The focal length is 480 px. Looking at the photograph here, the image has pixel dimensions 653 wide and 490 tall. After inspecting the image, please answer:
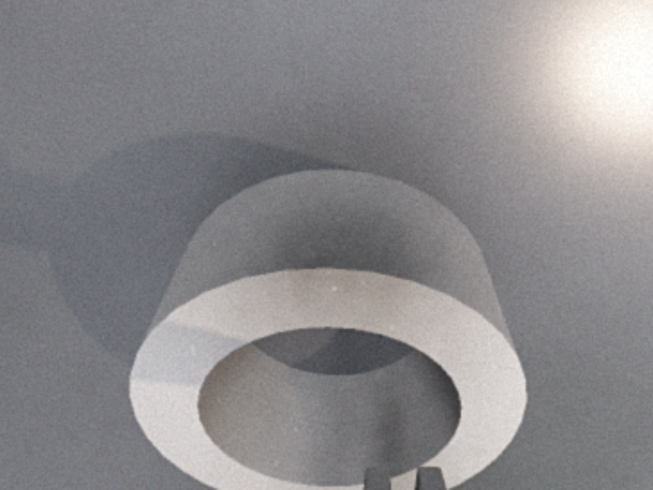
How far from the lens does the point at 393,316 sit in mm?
114

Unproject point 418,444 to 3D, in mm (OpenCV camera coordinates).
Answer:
(31, 67, 158)

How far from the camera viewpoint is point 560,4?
0.117 m

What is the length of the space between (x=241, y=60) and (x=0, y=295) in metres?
0.126

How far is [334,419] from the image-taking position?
183 mm

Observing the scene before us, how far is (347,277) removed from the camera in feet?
0.354

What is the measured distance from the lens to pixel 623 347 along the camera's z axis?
18.3 cm

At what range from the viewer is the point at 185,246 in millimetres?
165

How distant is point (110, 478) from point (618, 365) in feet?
0.824

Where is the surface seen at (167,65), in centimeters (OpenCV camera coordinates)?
(-4.1, -4.6, 13.2)

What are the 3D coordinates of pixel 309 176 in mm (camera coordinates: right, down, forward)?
(-5, -20, 144)

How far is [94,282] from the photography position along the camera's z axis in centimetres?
17.6

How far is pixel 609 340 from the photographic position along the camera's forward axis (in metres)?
0.181

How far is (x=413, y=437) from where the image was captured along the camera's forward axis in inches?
6.37
